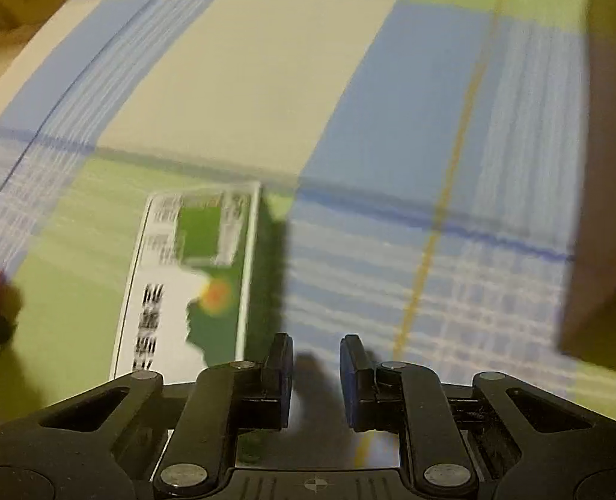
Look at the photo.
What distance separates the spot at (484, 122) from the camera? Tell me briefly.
The spot at (484, 122) appears at a camera distance of 0.214 meters.

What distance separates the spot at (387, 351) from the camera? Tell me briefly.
The spot at (387, 351) appears at a camera distance of 0.174 meters.

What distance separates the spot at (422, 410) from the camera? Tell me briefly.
The spot at (422, 410) appears at a camera distance of 0.077 meters.

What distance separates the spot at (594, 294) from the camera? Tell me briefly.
The spot at (594, 294) appears at a camera distance of 0.121 meters.

